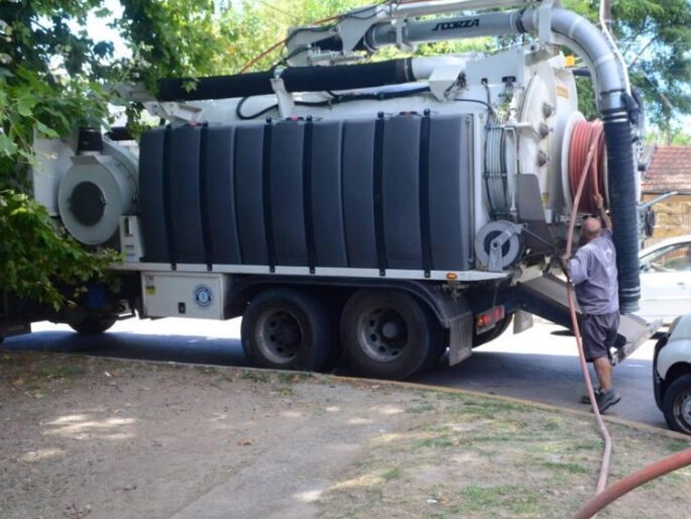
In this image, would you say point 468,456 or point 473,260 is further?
point 473,260

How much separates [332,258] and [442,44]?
13.1m

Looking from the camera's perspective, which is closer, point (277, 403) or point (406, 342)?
point (277, 403)

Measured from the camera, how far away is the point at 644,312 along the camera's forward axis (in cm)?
1153

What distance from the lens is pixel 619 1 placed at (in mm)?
22894

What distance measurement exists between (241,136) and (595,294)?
3985 millimetres

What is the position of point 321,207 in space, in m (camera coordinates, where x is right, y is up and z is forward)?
(-0.23, 0.51, 9.34)

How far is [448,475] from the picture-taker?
208 inches

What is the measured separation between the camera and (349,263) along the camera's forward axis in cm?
929

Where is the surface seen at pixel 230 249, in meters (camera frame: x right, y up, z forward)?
(-1.17, 0.09, 9.92)

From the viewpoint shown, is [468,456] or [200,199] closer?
[468,456]

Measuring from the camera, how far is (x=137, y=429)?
22.5 feet

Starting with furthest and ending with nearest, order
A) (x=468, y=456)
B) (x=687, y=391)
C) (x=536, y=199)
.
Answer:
1. (x=536, y=199)
2. (x=687, y=391)
3. (x=468, y=456)

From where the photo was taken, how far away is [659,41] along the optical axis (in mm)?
24083

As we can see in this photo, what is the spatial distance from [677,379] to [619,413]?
110cm

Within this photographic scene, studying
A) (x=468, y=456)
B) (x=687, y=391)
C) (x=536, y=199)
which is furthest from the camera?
(x=536, y=199)

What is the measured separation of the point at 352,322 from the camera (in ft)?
31.0

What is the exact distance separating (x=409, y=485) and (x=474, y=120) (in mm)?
4352

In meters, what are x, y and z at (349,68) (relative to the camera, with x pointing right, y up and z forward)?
(0.05, 1.89, 9.47)

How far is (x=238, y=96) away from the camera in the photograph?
33.3 ft

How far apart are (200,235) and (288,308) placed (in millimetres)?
1241

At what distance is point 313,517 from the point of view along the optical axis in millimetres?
4706

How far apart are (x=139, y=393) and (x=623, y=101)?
4.94 metres
